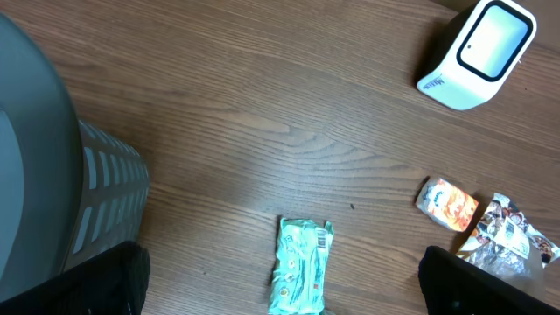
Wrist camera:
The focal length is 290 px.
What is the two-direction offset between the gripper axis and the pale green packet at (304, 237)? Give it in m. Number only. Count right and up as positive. [0.030, -0.182]
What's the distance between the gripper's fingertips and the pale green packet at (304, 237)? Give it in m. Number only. 0.284
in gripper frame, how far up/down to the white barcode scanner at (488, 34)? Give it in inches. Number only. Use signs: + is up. 2.2
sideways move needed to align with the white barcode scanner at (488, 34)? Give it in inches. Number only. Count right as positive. 10.4
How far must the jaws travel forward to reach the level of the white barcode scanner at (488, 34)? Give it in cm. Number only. 32.1
